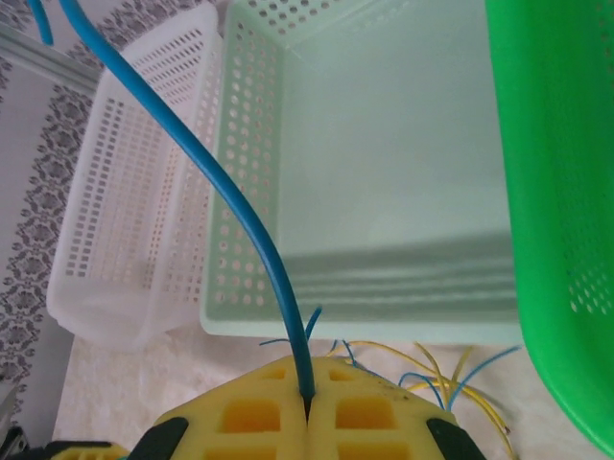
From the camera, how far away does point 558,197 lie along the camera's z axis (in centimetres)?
16.4

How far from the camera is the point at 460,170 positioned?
0.28 meters

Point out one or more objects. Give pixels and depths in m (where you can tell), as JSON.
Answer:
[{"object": "white basket", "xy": [125, 220], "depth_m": 0.527}, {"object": "blue cable", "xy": [230, 201]}]

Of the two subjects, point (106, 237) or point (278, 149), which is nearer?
point (278, 149)

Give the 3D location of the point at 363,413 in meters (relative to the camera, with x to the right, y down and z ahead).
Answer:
(0.011, 0.035, 0.072)

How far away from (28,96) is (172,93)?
33.3 cm

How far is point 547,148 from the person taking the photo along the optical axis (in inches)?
6.52

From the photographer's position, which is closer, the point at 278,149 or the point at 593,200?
the point at 593,200

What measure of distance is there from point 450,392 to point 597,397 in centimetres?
12.7

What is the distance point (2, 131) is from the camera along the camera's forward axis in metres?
0.63

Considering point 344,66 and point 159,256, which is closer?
point 159,256

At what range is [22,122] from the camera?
651mm

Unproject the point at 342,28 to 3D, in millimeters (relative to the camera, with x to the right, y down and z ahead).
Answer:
(37, -212, 386)

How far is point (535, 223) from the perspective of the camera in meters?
0.16

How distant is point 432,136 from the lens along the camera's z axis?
299 millimetres

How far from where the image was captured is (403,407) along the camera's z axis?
6.7 centimetres

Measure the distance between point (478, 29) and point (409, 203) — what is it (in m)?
0.15

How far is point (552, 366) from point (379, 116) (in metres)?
0.25
